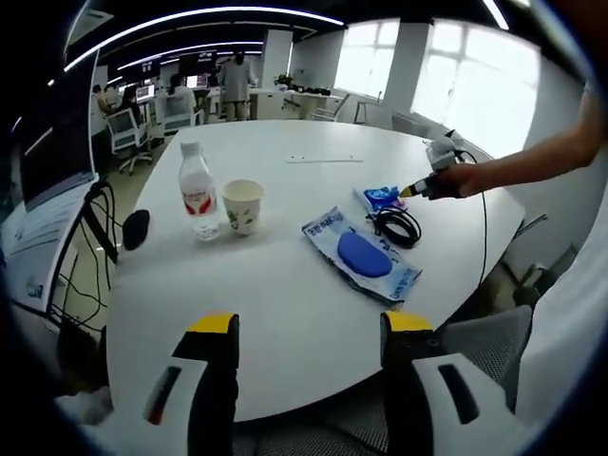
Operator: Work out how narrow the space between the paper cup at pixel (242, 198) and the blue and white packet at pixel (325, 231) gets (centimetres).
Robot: approximately 8 cm
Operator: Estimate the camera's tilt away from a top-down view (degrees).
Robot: approximately 47 deg
